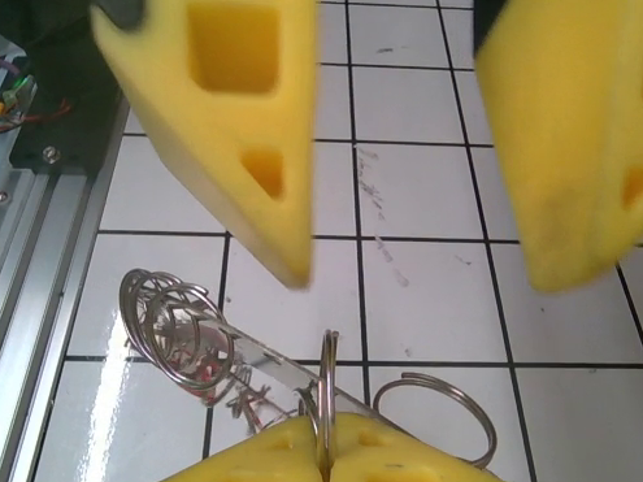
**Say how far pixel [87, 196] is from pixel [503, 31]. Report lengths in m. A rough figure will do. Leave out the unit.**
0.37

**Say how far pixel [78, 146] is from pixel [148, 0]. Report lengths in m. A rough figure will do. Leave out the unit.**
0.40

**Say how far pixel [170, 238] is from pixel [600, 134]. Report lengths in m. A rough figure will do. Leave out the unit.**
0.35

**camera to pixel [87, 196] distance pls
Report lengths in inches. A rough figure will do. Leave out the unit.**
16

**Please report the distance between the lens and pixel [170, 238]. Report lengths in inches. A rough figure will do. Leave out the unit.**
15

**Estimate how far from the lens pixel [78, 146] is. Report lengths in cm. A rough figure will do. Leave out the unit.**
42

